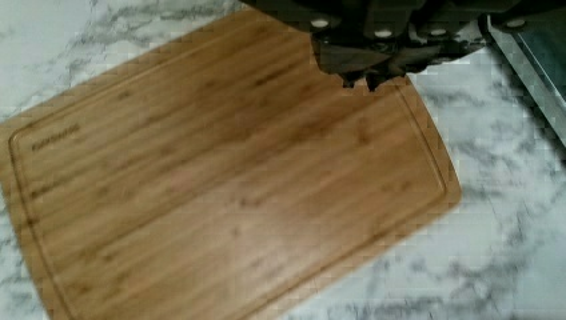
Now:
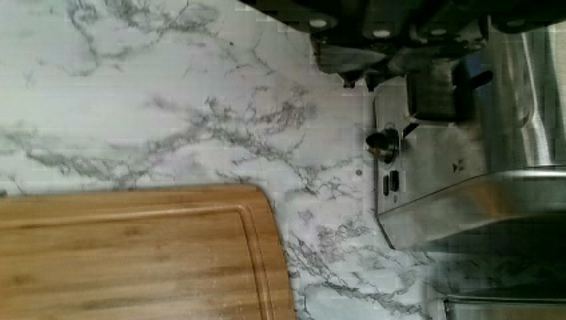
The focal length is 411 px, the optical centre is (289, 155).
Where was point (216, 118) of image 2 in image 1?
out of view
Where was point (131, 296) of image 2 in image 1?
[280, 69]
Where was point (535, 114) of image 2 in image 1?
out of view
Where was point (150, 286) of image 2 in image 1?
[288, 59]
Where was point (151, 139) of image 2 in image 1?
out of view
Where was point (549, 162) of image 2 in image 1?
out of view
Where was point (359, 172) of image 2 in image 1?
out of view
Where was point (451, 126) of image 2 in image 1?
out of view
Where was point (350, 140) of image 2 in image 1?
out of view
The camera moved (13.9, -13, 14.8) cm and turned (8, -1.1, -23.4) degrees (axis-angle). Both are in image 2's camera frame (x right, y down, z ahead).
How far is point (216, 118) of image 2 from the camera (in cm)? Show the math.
Match in image 1: out of view, so can't triangulate
Depth by eye: about 37.2 cm
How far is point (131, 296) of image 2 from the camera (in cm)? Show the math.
Match in image 1: (280, 69)
Lens distortion: small
With the camera's turn undone = (280, 69) rotated by (-8, 1.1, 23.4) degrees = (311, 131)
Shift in x = 311 - 131 = 180 px
Pixels from centre = 311 - 289 = 22 px
Depth = (focal length * move right - pixels from centre * move ahead) / shift = (411 * 13.9 - 22 * 14.8) / 180 = (5712.9 - 325.6) / 180 = 5387.3 / 180 = 29.9 cm
